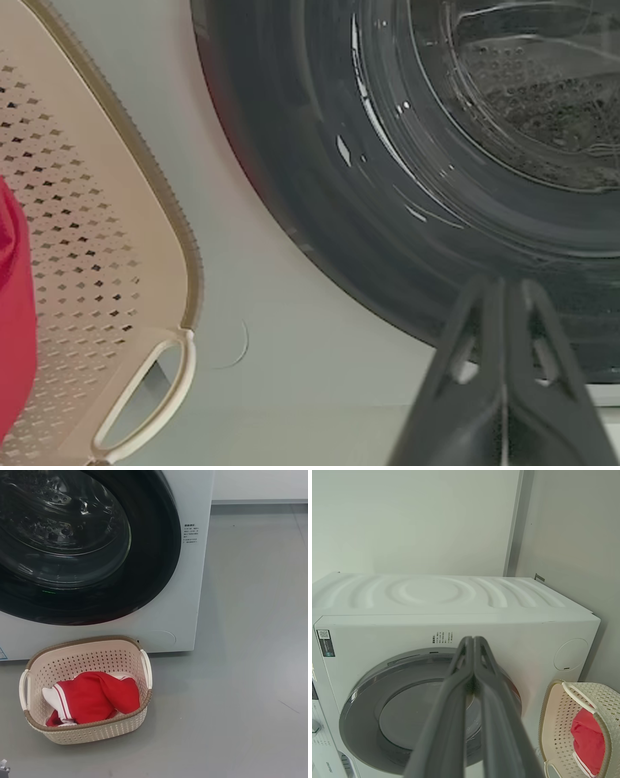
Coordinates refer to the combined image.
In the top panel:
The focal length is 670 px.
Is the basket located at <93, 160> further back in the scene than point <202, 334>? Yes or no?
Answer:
no
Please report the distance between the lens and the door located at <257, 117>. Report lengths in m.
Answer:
0.443 m
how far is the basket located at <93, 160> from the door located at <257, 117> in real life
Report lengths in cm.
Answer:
12.6 cm
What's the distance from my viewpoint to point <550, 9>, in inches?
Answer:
16.3 in
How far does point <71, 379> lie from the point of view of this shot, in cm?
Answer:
51.3 cm
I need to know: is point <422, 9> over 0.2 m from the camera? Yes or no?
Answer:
yes
